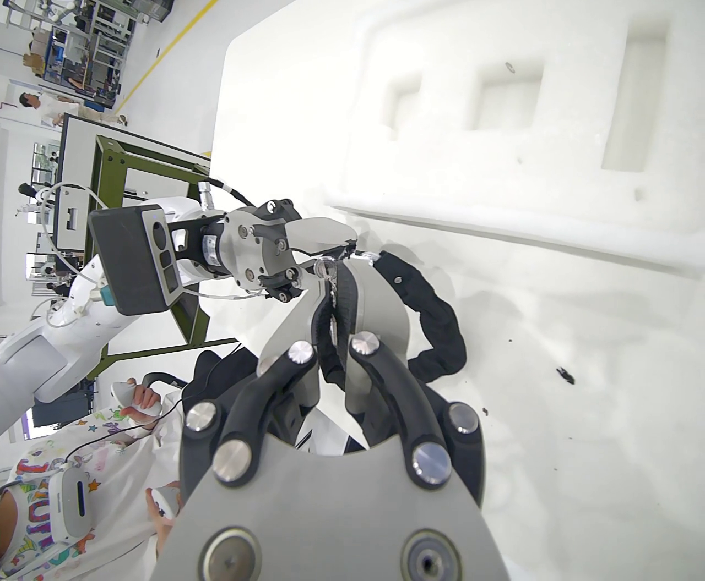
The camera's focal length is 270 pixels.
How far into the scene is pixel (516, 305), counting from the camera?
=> ~21.5 centimeters
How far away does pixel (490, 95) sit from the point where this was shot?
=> ~19.7 centimeters
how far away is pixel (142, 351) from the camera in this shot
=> ~88.6 centimeters
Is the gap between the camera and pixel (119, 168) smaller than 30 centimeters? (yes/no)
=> no
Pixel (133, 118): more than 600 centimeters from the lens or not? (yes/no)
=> no
